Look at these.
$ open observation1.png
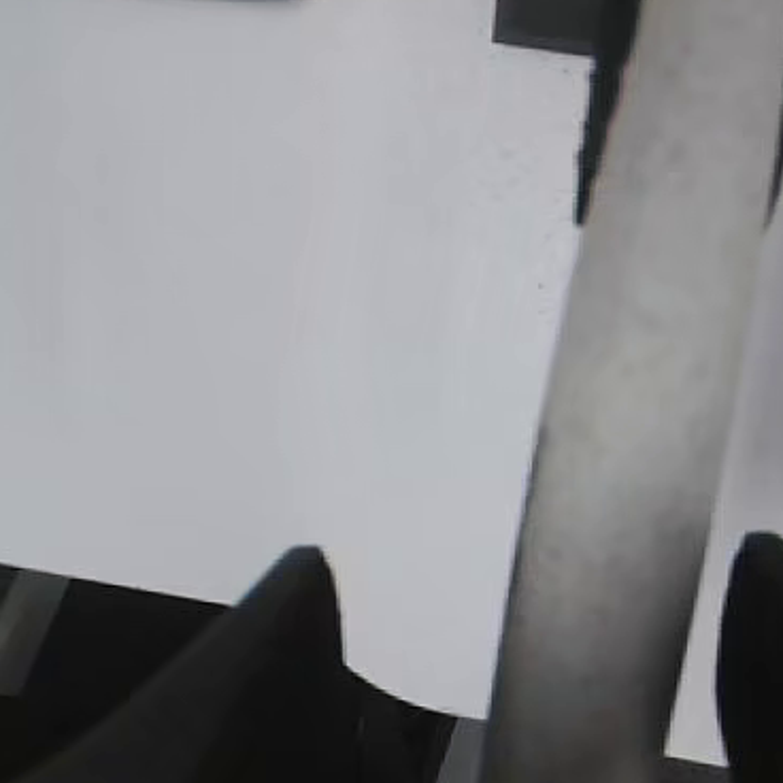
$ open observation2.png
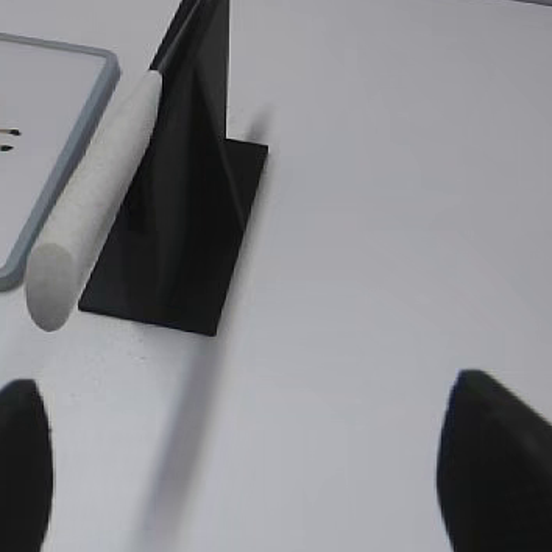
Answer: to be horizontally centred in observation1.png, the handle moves left.
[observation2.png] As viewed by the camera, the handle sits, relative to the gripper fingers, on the left.
